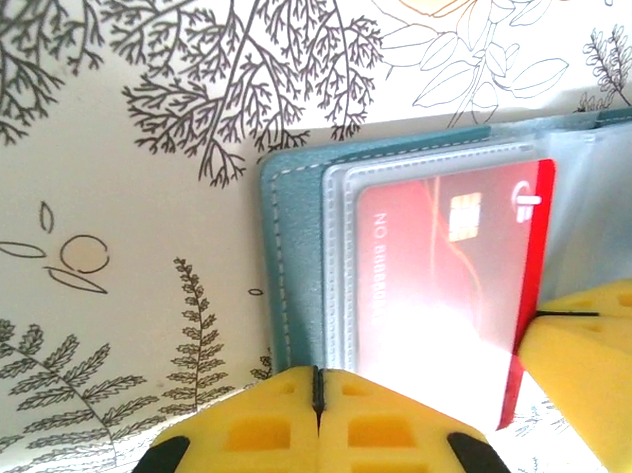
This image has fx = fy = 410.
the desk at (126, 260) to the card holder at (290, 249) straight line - 3.1 cm.
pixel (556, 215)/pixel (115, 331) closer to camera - Pixel (115, 331).
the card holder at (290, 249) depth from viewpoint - 8.3 cm.
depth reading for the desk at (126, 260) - 7.3 cm.
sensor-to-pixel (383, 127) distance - 8.8 cm.
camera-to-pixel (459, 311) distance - 10.4 cm.
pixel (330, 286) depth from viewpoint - 8.8 cm.
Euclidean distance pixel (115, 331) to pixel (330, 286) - 4.3 cm.
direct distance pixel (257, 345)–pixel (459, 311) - 5.1 cm.
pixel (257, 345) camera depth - 9.4 cm.
